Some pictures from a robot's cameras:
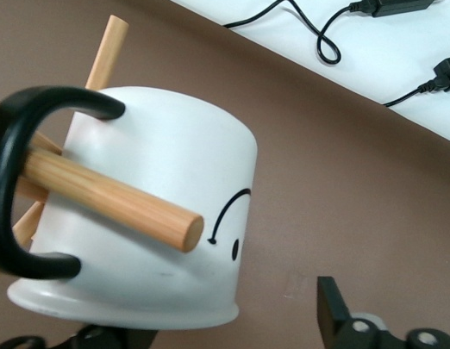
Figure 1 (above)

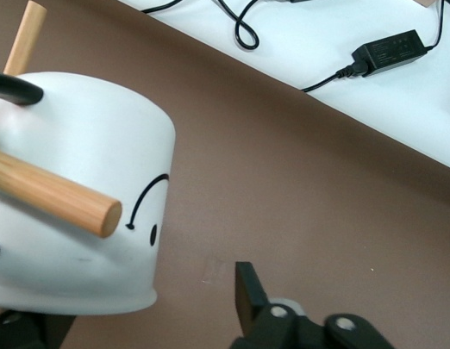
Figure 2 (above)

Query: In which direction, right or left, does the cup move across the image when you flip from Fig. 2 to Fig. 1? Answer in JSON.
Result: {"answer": "right"}
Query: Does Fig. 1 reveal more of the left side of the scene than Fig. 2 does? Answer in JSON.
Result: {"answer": "yes"}
